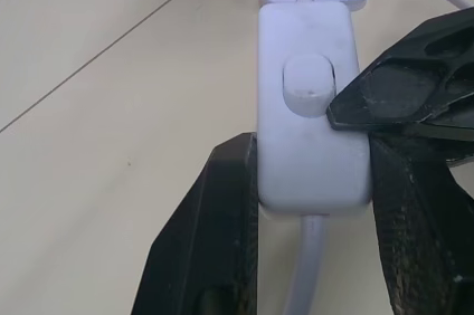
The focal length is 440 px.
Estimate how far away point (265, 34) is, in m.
0.105
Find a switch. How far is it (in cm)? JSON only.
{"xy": [309, 105], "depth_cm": 8.9}
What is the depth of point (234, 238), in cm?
6.4
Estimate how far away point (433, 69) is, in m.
0.093
